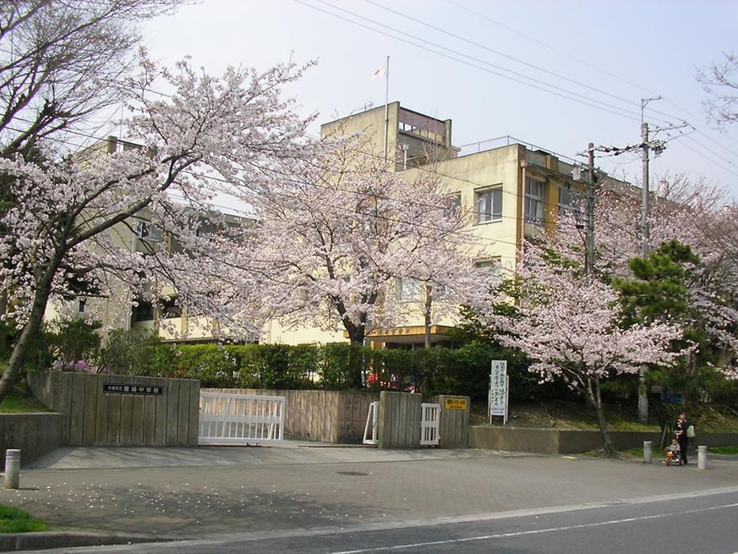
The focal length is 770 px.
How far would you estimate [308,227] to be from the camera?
83.0 feet

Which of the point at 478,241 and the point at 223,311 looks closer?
the point at 223,311

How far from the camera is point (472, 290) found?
2615 centimetres

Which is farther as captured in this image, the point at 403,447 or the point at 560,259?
the point at 560,259

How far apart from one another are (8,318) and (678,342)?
20320 mm

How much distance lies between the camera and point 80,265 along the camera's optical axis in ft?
41.8

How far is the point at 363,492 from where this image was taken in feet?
46.2

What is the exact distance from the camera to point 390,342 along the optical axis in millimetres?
37558

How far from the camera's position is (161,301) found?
54.5ft

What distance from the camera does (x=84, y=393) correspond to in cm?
1625

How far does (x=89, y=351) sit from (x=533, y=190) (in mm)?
23731

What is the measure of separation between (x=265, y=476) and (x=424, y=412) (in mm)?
8195

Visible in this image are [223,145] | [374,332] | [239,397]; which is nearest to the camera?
[223,145]

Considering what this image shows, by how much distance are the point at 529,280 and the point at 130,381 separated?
1587 cm

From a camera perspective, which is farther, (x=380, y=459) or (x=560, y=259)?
(x=560, y=259)

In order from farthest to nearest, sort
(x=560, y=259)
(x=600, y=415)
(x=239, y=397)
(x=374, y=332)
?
(x=374, y=332)
(x=560, y=259)
(x=600, y=415)
(x=239, y=397)

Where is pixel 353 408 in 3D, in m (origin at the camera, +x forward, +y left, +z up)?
(22.06, 0.44, -3.79)

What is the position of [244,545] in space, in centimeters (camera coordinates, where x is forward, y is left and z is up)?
(922, 150, -323)

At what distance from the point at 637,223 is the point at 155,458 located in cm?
2364

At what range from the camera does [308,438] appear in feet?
73.4

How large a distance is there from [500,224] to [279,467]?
2131 cm

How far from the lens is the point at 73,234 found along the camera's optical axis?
435 inches

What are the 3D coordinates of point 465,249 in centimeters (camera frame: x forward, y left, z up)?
(3309, -414, 116)
